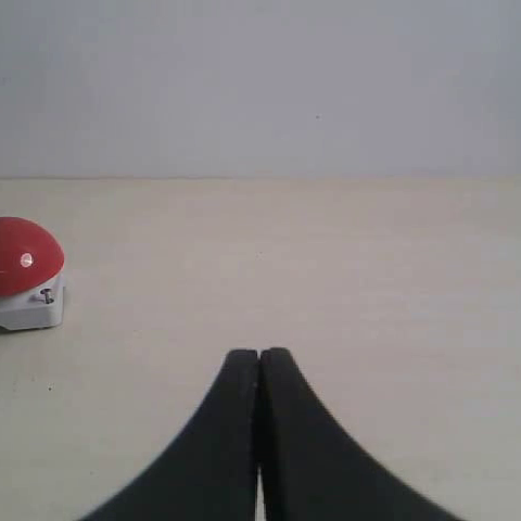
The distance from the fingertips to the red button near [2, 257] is 32.8 centimetres.
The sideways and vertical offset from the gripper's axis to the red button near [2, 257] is 18.1 centimetres to the left and 7.5 centimetres down.
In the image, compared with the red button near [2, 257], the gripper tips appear lower.
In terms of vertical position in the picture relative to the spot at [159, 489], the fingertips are further up.
